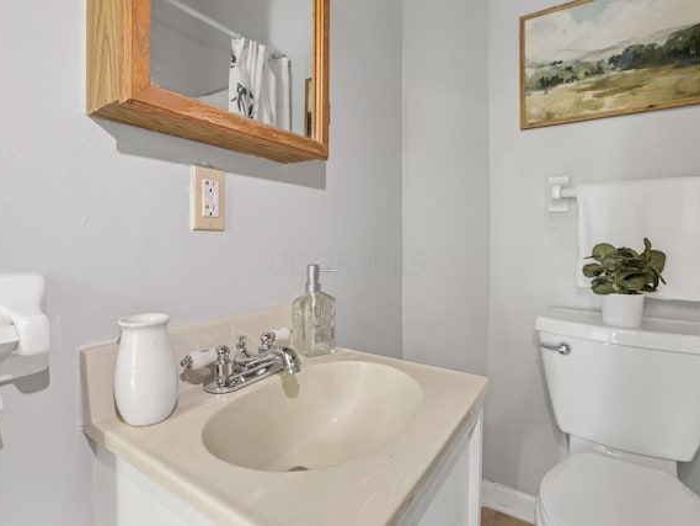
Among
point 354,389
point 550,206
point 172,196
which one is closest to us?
point 172,196

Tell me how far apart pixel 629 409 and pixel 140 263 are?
1.28 m

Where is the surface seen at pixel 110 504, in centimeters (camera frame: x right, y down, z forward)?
(-35, 35, 51)

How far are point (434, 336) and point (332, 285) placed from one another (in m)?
0.51

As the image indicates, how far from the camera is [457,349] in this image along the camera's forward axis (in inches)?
51.5

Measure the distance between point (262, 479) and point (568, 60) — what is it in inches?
60.8

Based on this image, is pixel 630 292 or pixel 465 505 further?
pixel 630 292

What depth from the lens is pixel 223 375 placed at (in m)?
0.64

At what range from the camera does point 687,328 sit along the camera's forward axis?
1.01 metres

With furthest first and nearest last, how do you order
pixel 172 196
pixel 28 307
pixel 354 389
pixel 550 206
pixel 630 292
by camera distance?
pixel 550 206 > pixel 630 292 > pixel 354 389 > pixel 172 196 > pixel 28 307

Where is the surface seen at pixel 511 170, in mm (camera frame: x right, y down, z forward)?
(614, -353, 1360)

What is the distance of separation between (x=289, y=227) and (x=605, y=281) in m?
0.92

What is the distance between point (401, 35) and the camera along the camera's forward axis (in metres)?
1.32

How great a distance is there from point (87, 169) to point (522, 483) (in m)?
1.65

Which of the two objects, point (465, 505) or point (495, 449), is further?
point (495, 449)

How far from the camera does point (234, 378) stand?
0.64 metres

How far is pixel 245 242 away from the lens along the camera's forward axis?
0.75 m

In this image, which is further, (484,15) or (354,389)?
(484,15)

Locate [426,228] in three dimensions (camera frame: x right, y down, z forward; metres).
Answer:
(0.28, -0.13, 1.31)

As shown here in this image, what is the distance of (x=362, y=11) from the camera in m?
1.13

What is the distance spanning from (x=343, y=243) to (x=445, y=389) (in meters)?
0.53

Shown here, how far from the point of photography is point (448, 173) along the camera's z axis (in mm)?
1293

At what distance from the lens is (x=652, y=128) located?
1140 millimetres
